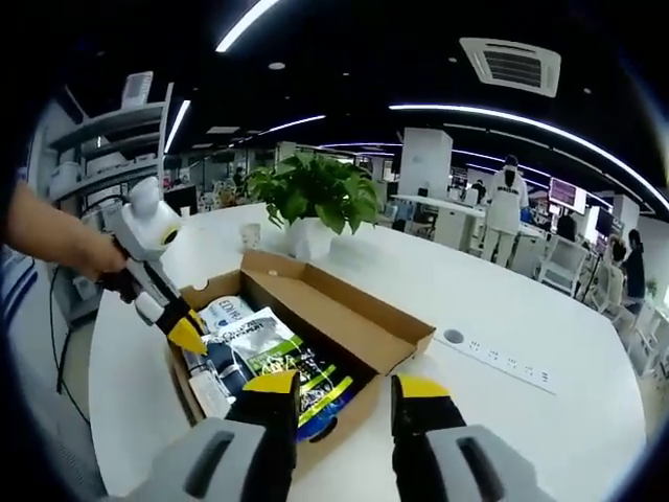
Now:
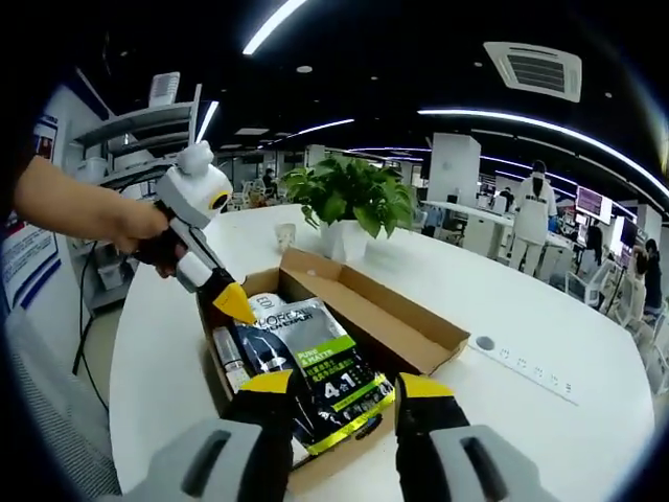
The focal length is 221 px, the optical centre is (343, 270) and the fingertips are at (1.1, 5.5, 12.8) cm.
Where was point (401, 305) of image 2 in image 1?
[366, 303]
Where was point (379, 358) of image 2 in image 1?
[336, 357]
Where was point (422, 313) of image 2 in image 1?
[387, 309]
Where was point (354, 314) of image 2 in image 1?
[314, 315]
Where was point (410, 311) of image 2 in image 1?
[374, 308]
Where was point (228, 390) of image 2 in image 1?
[190, 398]
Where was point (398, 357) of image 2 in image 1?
[353, 355]
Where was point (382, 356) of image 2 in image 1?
[338, 355]
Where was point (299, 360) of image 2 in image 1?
[251, 365]
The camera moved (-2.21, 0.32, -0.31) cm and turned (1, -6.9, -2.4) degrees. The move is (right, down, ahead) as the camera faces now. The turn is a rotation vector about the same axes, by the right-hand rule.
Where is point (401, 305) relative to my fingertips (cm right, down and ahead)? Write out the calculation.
Match in image 1: (366, 303)
Lens distortion: too large to triangulate
Depth by eye ≈ 36.9 cm
Right of the camera ≈ 10.0 cm
Down from the camera ≈ 6.1 cm
From the fingertips = (right, down, depth) − fingertips = (10.0, 6.1, 36.9) − (1.1, 5.5, 12.8) = (8.9, 0.6, 24.1) cm
If I closed now, would that point be between the fingertips? no
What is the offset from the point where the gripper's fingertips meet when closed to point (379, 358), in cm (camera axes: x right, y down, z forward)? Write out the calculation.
Match in image 1: (336, 357)
Lens distortion: too large to triangulate
Depth by eye ≈ 22.0 cm
Right of the camera ≈ 3.8 cm
Down from the camera ≈ 9.3 cm
From the fingertips = (right, down, depth) − fingertips = (3.8, 9.3, 22.0) − (1.1, 5.5, 12.8) = (2.7, 3.8, 9.2) cm
If I closed now, would that point be between the fingertips? no
